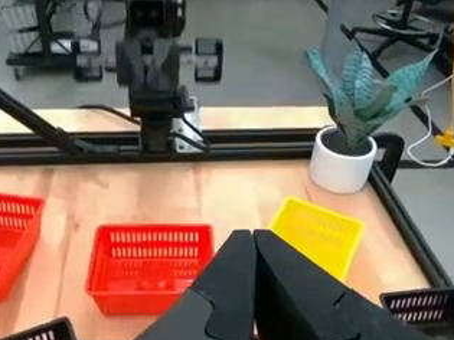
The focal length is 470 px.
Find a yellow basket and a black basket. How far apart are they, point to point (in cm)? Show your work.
Yellow basket: pixel (320, 231), depth ≈ 64.7 cm
Black basket: pixel (438, 310), depth ≈ 55.4 cm
Difference across the image ≈ 14.4 cm
Depth difference = 64.7 - 55.4 = 9.3 cm
Straight-line distance = √(difference across the image² + depth difference²) = √(14.4² + 9.3²) = 17.1 cm
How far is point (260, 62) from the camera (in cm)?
304.7
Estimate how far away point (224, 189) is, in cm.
75.8
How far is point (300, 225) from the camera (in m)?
0.654
